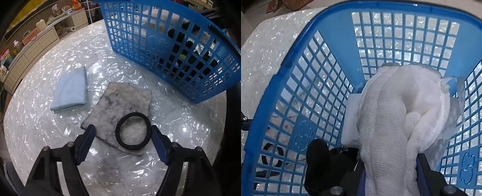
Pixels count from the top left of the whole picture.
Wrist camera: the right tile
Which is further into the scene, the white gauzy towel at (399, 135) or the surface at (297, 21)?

Probably the surface at (297, 21).

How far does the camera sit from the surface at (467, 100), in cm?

Its depth is about 13.9 centimetres.

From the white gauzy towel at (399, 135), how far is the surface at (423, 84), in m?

That's roughly 0.043 metres.

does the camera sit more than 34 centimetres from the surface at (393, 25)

No.

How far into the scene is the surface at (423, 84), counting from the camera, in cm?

11.6 centimetres from the camera.

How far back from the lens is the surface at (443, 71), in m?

Maybe 0.180 metres.

